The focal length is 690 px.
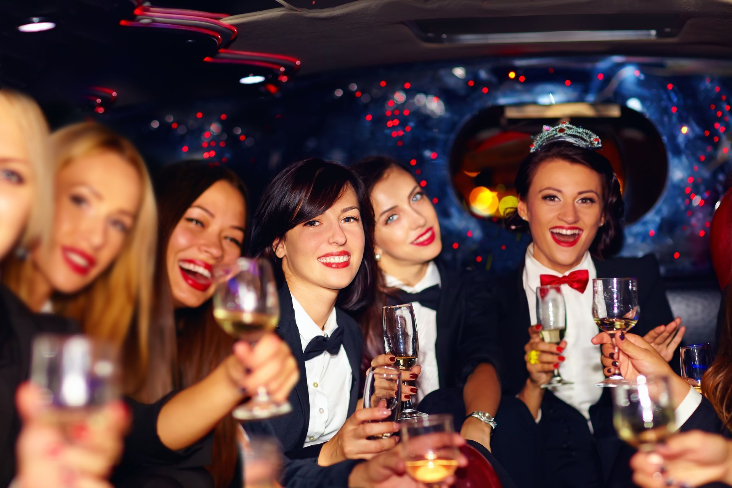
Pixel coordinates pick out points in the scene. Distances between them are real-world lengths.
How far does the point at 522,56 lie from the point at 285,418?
2508mm

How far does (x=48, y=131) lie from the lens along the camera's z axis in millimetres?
1860

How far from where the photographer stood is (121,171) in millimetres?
1960

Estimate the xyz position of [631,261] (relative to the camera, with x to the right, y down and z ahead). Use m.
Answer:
(1.30, 0.09, 3.38)

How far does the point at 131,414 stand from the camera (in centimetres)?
196

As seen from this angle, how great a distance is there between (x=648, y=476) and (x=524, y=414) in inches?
55.1

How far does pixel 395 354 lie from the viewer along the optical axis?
2461 millimetres

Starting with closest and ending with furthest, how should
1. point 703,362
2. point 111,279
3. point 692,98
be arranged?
point 111,279, point 703,362, point 692,98

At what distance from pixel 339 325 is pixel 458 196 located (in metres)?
1.66

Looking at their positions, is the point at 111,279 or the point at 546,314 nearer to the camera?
the point at 111,279

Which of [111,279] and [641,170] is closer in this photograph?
[111,279]

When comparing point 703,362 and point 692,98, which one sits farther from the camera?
point 692,98

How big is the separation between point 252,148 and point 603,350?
7.71 feet

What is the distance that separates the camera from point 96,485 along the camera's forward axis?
134 centimetres

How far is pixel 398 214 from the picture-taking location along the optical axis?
10.9 ft

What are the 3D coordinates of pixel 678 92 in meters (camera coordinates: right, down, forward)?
(1.80, -0.88, 3.96)

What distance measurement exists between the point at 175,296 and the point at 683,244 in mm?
2896

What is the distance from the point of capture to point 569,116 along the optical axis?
4055 millimetres

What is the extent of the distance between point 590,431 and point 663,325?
60cm

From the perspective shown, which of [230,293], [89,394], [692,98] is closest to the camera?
[89,394]

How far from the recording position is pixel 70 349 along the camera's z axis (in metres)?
1.32

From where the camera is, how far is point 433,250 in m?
3.30

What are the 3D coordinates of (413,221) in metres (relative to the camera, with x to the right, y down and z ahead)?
(0.23, -0.11, 3.30)
